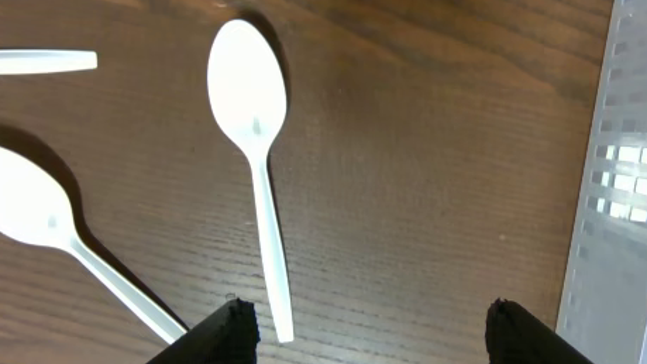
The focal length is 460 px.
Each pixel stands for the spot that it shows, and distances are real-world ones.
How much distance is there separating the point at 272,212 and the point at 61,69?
0.128 m

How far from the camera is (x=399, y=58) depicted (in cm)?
23.7

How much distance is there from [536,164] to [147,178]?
0.208 metres

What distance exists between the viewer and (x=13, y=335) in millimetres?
258

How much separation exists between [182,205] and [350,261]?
93 mm

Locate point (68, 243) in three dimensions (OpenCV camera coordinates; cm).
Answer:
(-12.9, 3.1, 24.8)

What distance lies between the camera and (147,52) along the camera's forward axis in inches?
9.41

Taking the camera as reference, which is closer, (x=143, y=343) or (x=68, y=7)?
(x=68, y=7)

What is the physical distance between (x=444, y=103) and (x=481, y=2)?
5.7cm

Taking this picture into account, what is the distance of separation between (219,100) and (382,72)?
0.085 meters

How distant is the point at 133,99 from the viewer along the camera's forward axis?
24.2 cm

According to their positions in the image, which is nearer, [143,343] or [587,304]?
[587,304]

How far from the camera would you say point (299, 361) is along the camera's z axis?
0.258m

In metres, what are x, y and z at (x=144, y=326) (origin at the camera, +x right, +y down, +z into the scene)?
(-0.094, 0.077, 0.257)

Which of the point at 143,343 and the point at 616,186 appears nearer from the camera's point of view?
the point at 616,186

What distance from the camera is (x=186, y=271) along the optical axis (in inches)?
9.95

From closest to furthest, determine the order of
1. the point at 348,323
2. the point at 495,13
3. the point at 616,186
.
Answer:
1. the point at 616,186
2. the point at 495,13
3. the point at 348,323

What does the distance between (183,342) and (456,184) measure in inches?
7.65

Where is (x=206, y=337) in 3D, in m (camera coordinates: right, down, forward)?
(-0.019, 0.025, 0.078)

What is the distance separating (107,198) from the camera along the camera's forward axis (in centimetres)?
24.9

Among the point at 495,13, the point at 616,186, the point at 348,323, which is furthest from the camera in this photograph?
the point at 348,323

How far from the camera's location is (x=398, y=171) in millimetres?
244

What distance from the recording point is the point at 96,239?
9.89 inches
